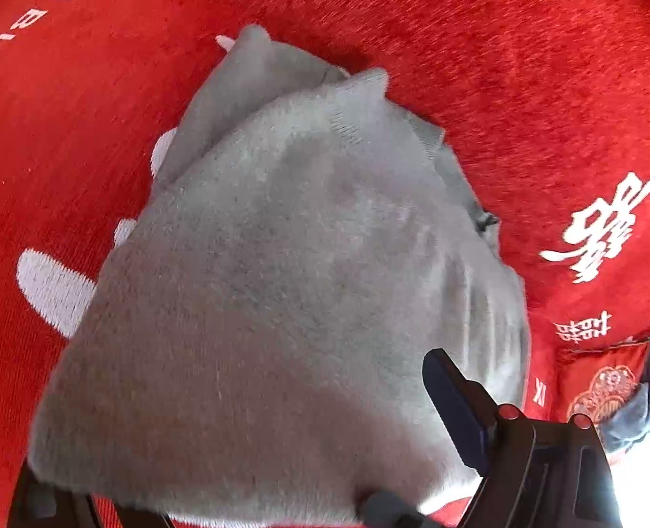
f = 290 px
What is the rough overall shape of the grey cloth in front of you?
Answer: Roughly triangular, with rounded corners
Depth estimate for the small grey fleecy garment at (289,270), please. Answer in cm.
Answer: I'd estimate 12.4 centimeters.
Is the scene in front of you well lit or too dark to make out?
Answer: Well lit
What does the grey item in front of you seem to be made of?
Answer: Soft, fleecy fabric
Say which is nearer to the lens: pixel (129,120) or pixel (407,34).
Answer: pixel (129,120)
